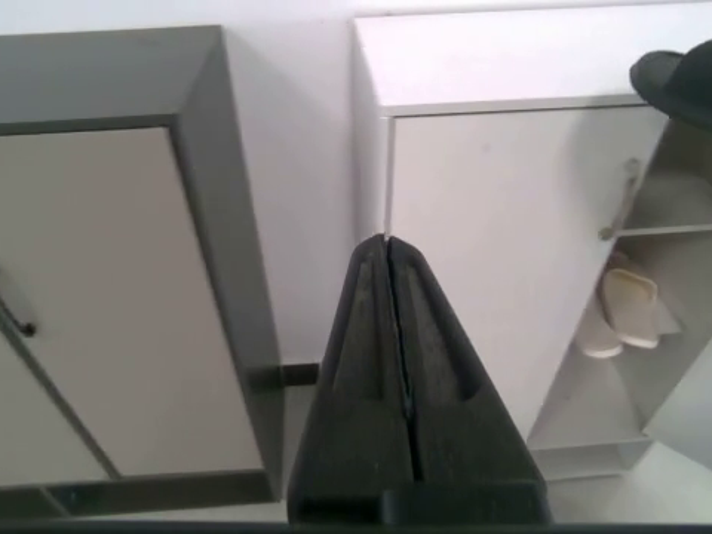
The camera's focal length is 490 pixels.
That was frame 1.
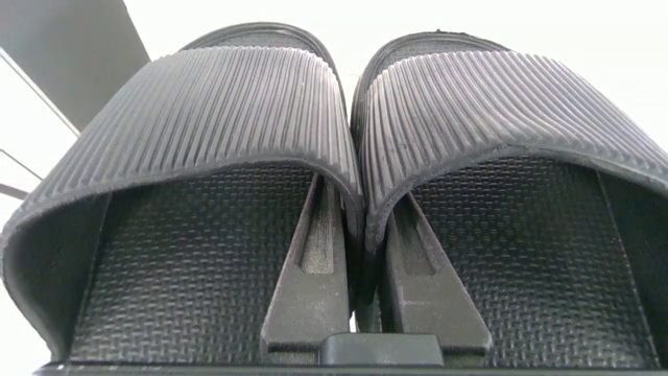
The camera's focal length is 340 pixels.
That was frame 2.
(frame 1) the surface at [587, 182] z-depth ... 428 mm.
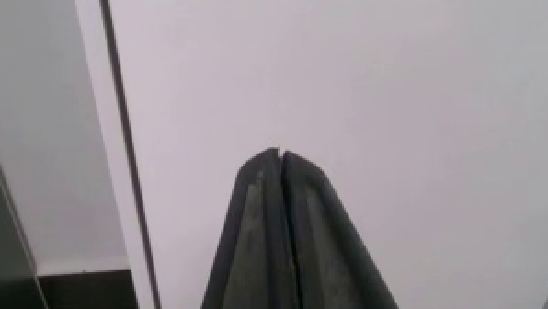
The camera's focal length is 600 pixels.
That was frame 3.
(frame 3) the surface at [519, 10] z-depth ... 234 mm.
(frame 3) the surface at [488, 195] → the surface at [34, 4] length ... 364 mm.
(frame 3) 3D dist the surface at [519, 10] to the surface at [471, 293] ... 169 mm.
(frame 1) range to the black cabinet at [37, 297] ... 467 mm.
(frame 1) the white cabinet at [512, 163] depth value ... 411 mm.
